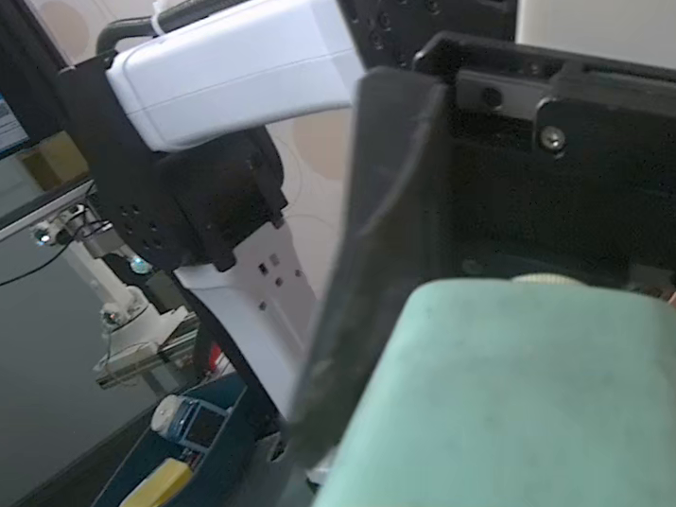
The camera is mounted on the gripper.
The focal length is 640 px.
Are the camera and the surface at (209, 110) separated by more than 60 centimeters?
no

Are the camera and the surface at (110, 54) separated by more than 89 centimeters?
no

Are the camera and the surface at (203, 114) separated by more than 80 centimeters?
no

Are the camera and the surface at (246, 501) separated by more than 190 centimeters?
no

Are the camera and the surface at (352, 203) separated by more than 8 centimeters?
yes

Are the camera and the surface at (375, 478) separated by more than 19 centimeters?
no

